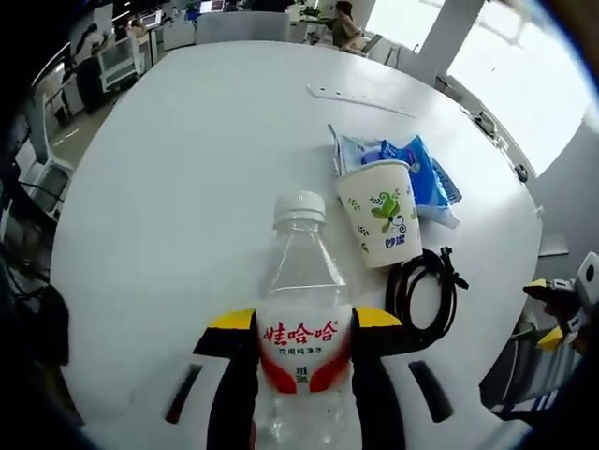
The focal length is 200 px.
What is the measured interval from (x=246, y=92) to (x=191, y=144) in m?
0.163

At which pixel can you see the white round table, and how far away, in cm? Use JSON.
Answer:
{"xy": [178, 159], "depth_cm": 19.1}

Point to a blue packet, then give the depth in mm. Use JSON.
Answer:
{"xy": [416, 173], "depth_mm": 226}

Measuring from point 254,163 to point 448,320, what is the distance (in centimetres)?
29.2

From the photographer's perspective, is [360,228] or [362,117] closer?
[360,228]

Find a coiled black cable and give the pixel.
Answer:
(421, 295)

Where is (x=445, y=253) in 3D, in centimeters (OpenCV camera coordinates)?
(16.9, 3.6, 19.1)

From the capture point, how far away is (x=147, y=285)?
0.412ft

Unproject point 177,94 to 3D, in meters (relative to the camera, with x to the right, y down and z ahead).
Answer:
(-0.246, -0.248, 0.260)

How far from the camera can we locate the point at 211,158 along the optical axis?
201 millimetres

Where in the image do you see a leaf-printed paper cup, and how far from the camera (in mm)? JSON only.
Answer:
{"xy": [380, 225], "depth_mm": 146}

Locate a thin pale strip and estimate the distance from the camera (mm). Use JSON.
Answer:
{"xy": [360, 98], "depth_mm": 363}

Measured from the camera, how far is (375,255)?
0.149 metres

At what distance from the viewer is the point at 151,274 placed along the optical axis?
13.1 centimetres

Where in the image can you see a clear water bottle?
(301, 281)

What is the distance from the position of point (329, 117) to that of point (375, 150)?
0.323 ft

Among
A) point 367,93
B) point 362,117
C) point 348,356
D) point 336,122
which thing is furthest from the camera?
point 367,93

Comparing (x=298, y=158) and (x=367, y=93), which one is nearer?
(x=298, y=158)

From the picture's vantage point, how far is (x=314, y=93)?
0.327m

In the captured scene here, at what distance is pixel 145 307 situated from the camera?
0.116 m

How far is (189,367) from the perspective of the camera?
51 millimetres

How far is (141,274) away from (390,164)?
23.8cm

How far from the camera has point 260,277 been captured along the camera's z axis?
6.14 inches
